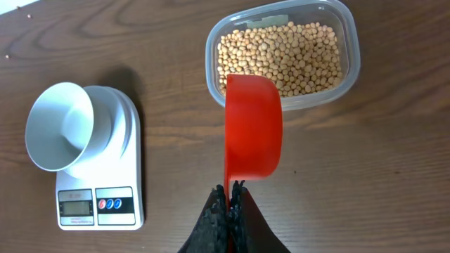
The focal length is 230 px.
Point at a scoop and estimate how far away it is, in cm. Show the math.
Position in the image: (254, 115)
Edges: (225, 137), (281, 138)
Size in the image = √((281 - 225)² + (138 - 137)²) = 56 px
True size ≈ 2.4 cm
Depth = focal length · true size / size in the image = 230 · 2.4 / 56 = 9.9 cm
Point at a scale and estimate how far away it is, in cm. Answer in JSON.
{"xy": [99, 194], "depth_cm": 34.2}
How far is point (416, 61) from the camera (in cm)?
27.0
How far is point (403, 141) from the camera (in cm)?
26.0
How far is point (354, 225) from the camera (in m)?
0.261
